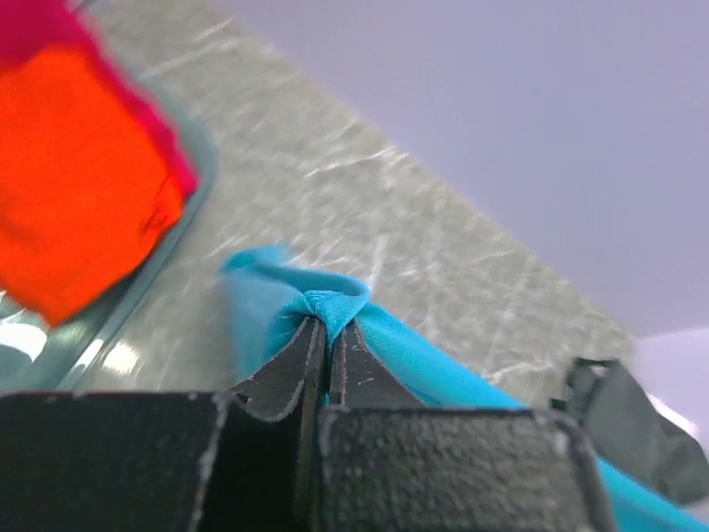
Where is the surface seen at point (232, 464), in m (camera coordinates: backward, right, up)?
(-0.040, -0.011, -0.018)

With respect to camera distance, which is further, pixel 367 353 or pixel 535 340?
pixel 535 340

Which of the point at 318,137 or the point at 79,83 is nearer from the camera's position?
the point at 79,83

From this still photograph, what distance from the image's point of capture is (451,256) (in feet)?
2.342

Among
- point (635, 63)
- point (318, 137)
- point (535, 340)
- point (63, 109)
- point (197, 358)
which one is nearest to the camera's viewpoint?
point (63, 109)

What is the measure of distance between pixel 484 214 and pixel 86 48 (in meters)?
0.636

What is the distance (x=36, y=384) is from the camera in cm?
38.4

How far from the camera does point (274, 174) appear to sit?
582 mm

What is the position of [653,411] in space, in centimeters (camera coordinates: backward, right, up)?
(-71.0, 49.7, -23.7)

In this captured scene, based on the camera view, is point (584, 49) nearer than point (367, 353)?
No

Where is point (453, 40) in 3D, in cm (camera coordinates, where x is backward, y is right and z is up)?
(-55.8, 13.1, 29.6)

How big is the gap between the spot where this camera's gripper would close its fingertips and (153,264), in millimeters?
307

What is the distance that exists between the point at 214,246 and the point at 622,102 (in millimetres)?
545

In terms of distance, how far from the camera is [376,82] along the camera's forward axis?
0.645 m

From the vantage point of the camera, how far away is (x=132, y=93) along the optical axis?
42.3cm

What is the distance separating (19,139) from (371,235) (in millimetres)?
419

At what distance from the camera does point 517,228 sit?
31.38 inches

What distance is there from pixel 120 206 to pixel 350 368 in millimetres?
370

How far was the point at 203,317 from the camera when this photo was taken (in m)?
0.478

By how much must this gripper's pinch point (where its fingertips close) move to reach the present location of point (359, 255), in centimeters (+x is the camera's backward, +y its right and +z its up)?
(-46.7, 1.5, 3.7)

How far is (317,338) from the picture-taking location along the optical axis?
0.115 metres

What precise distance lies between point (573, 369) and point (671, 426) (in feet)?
0.546

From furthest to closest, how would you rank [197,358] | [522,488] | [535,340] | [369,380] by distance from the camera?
[535,340]
[197,358]
[369,380]
[522,488]

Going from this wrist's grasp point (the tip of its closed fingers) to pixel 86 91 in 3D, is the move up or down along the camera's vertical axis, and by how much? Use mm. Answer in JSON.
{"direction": "up", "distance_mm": 176}

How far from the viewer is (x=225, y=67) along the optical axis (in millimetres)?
594

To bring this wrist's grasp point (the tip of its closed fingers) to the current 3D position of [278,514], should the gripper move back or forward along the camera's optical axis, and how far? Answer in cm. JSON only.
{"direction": "back", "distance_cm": 8.8}

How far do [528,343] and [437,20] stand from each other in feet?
1.735
